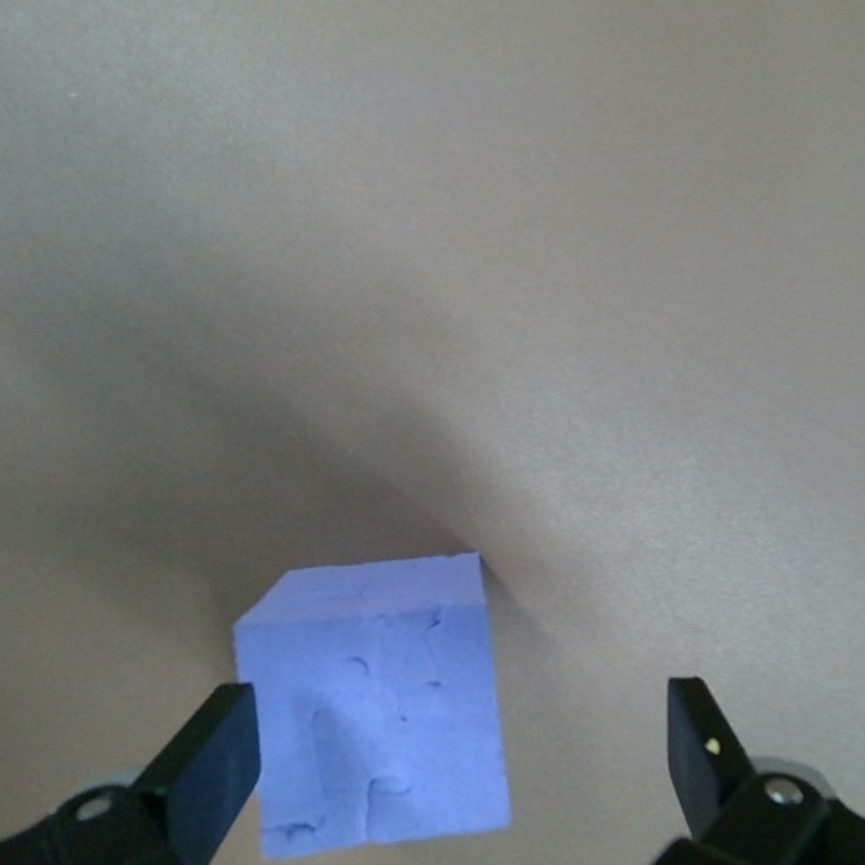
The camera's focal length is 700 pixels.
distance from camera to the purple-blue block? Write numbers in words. seventeen centimetres
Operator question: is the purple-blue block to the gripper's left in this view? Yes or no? yes
